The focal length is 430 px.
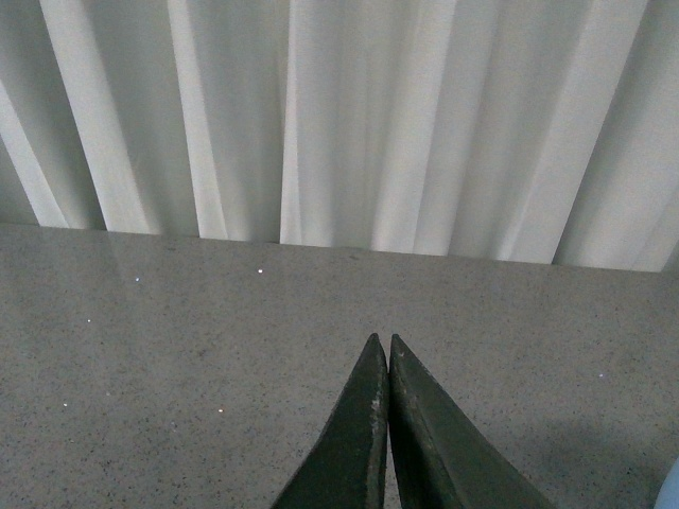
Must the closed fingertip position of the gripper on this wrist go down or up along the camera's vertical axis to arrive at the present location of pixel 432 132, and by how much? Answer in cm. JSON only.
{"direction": "up", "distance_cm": 19.0}

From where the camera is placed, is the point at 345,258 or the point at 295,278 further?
the point at 345,258

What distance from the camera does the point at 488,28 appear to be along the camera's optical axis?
49.4cm

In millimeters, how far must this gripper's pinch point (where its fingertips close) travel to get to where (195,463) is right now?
323

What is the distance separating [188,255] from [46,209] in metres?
0.258

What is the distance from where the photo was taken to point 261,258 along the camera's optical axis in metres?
0.640

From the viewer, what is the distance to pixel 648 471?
0.363 meters

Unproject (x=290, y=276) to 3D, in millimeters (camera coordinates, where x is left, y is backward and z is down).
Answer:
(69, -601, 22)

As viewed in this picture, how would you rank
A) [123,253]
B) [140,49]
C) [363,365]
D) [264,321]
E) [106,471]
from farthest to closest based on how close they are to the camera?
[123,253] → [140,49] → [264,321] → [106,471] → [363,365]

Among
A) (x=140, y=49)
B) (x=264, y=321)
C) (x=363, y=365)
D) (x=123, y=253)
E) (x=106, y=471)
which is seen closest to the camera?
(x=363, y=365)

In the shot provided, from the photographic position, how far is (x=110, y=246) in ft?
2.143

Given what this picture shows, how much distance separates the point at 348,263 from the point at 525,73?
1.130 feet

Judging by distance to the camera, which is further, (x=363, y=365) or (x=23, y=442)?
(x=23, y=442)

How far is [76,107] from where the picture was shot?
22.46 inches

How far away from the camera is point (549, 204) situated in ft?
1.974

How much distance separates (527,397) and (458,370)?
7.1cm

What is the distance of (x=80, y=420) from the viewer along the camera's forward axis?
0.389 meters

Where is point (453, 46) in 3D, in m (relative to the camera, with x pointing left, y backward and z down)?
(-0.137, -0.502, -0.256)

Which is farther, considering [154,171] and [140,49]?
[154,171]

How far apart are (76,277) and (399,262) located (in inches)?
18.06

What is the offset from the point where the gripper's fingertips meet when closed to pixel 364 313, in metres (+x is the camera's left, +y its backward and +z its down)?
(-0.023, -0.433, 0.045)

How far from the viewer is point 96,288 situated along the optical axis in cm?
55.9

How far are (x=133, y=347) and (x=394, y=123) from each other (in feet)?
1.393

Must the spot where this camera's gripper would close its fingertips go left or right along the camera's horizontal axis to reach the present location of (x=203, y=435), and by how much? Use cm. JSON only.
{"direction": "left", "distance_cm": 13.1}

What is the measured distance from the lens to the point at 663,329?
52.7 centimetres

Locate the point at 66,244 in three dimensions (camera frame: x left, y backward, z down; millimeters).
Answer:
(427, -657, -26)

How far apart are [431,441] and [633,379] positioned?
50.4 cm
